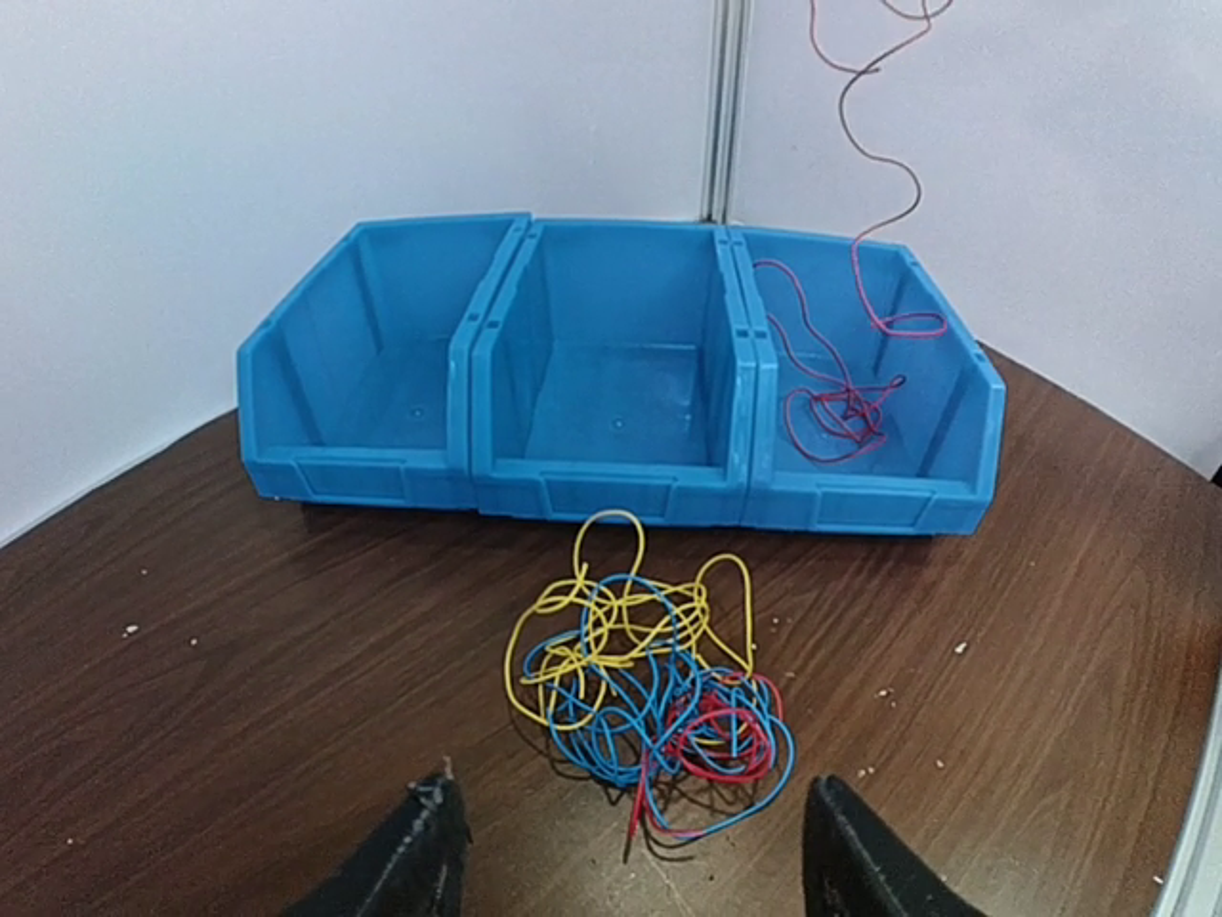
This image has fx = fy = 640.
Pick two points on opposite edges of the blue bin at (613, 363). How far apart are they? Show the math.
True size ~ 14.9 cm
Edge pixels: (472, 367), (752, 376)
Apparent size = sqrt((752 - 472)**2 + (376 - 367)**2) = 280 px
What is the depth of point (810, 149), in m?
0.68
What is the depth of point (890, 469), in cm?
43.2
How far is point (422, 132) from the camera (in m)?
0.50
